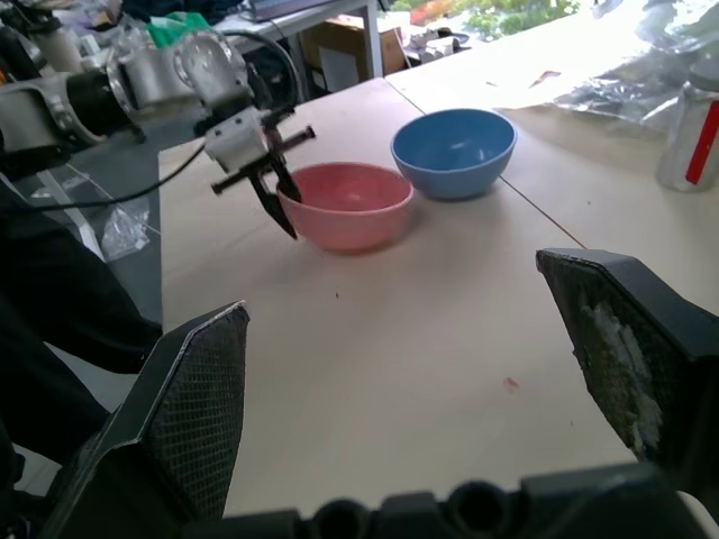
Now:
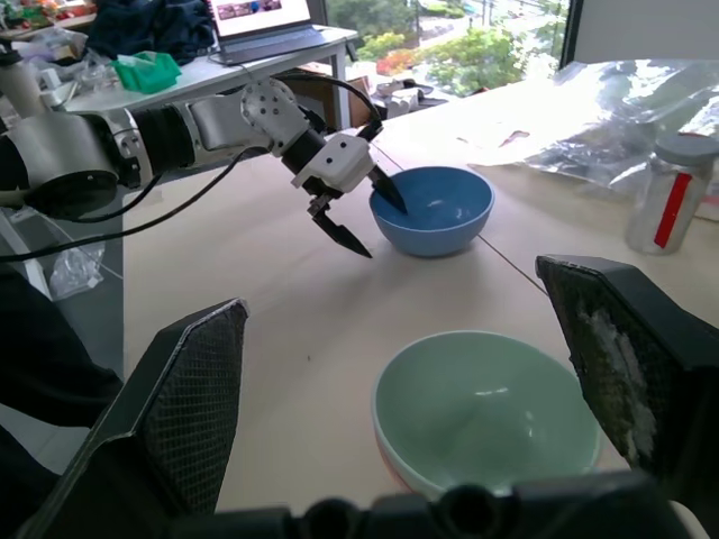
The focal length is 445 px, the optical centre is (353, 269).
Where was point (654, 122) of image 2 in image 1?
[697, 51]
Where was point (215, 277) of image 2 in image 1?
[244, 223]
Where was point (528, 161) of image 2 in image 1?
[557, 101]
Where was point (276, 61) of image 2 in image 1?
[306, 15]
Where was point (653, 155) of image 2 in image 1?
[687, 84]
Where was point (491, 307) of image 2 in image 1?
[510, 245]
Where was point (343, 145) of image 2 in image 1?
moved
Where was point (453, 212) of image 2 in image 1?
[475, 154]
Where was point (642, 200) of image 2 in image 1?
[673, 133]
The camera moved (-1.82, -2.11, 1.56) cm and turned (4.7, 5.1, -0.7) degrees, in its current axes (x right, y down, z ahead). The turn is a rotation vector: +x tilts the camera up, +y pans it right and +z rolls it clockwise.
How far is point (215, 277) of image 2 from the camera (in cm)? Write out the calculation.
Same point in image 1: (244, 223)
Lens distortion: small
Without the rotation = (244, 223) rotated by (-4.7, -5.1, 0.7) degrees = (202, 257)
Parallax in y = 257 - 277 = -20 px
Pixels from centre = 257 - 269 = -12 px
Depth = (focal length * move down - pixels from centre * move ahead) / parallax = (445 * (-2.11) - (-12) * 1.56) / (-20) = (-938.95 - (-18.72)) / (-20) = -920.23 / (-20) = 46.0 cm
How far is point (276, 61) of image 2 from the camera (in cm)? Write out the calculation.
Same point in image 1: (306, 15)
Lens distortion: small
Without the rotation = (306, 15) rotated by (-4.7, -5.1, 0.7) degrees = (271, 58)
Parallax in x = 271 - 276 = -5 px, too small to triangulate
Estimated depth ≈ 131.5 cm
